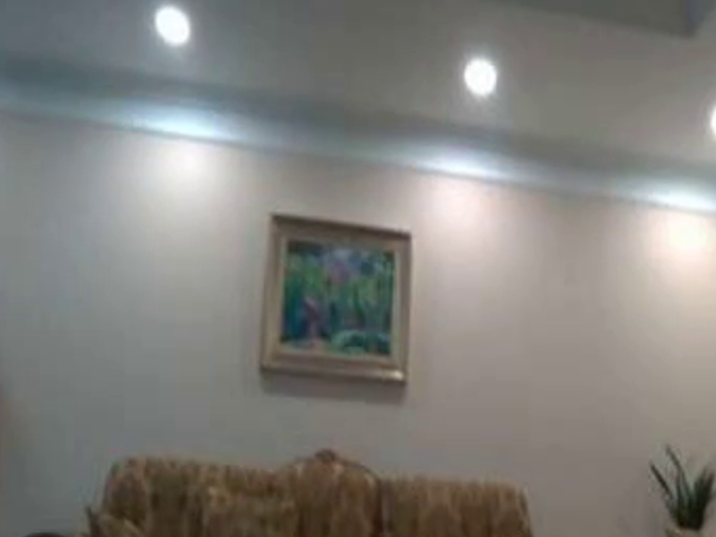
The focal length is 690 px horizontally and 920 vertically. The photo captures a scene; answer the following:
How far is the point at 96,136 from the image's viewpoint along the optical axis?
3.968 metres

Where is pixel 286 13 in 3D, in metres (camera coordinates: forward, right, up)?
(3.463, -0.322, 0.897)

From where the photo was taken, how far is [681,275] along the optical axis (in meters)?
3.987

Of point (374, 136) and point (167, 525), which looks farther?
point (374, 136)

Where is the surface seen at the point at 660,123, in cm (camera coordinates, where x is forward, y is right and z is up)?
(382.7, 173.4, 63.0)

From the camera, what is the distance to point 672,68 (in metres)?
3.430

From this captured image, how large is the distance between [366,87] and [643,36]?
1455mm

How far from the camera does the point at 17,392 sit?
362.0 cm

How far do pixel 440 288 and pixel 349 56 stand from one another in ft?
3.431

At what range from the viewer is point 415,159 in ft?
13.304

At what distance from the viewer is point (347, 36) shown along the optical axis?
11.617ft

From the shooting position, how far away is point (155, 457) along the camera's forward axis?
3.347 metres

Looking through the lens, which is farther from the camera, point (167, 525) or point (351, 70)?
point (351, 70)

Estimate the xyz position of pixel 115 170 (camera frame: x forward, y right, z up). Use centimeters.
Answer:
(393.0, -127.0, 37.8)

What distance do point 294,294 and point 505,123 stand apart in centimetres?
141.9

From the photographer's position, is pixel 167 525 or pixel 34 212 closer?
pixel 167 525

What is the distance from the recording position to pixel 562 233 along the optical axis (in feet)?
13.148

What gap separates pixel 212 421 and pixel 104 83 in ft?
4.908

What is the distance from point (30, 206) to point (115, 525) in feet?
5.243

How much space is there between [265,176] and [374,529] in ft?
5.250

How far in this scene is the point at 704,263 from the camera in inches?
158.13
